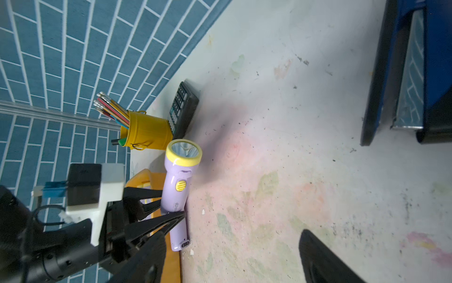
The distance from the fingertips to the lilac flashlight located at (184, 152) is 12.0 centimetres.
